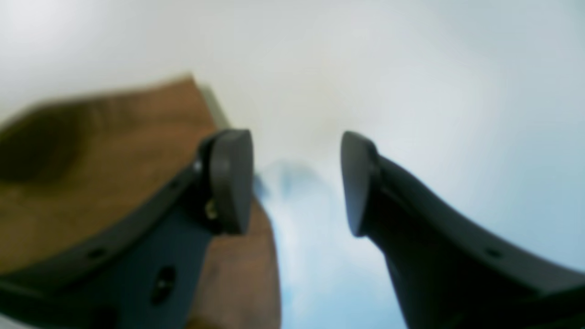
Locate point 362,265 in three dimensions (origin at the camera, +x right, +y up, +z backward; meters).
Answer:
(0.053, -0.076, -0.190)

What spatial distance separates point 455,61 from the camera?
186 millimetres

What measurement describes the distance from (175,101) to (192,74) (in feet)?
0.07

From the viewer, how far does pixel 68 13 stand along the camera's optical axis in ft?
0.50

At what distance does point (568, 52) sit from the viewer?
0.20 meters

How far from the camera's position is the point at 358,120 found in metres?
0.18

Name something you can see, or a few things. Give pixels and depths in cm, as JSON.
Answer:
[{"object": "T-shirt", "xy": [92, 183], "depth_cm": 16.6}]

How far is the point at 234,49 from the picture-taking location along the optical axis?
0.17m

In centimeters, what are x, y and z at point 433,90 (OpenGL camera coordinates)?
(10.4, 5.5, -18.5)

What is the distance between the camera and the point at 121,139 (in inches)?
6.57

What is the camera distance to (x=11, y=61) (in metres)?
0.15

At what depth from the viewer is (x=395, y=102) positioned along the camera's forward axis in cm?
18.3

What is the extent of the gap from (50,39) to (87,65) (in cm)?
2.4

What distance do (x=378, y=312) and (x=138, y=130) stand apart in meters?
0.22
